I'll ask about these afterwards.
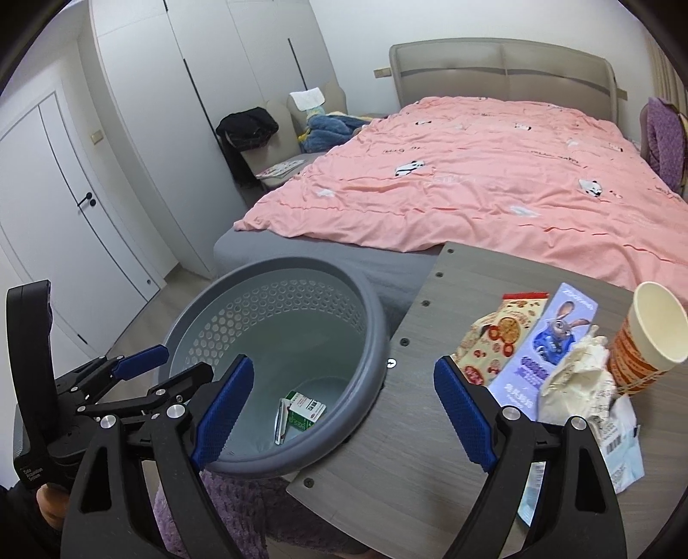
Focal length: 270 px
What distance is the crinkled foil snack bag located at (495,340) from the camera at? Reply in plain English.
17.0 cm or so.

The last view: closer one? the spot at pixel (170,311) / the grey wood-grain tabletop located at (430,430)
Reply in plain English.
The grey wood-grain tabletop located at (430,430) is nearer.

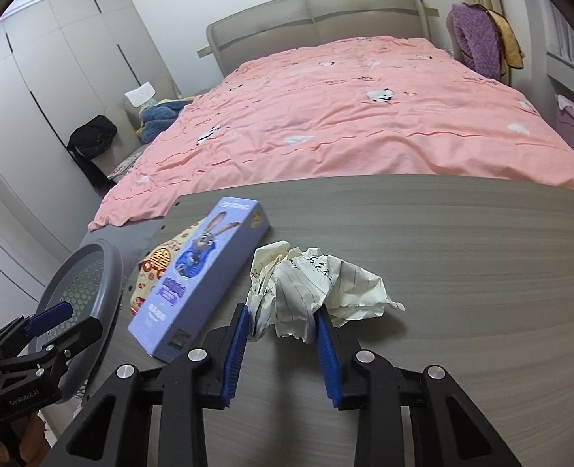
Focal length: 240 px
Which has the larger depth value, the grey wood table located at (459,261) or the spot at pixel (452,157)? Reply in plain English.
I'd go with the spot at pixel (452,157).

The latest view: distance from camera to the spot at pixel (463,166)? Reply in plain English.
32.4 cm, roughly.

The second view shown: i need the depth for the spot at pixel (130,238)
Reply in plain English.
Its depth is about 57.7 cm.

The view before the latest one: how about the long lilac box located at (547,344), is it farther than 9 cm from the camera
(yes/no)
yes

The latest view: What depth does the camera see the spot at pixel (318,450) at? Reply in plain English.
The depth is 9.6 cm.

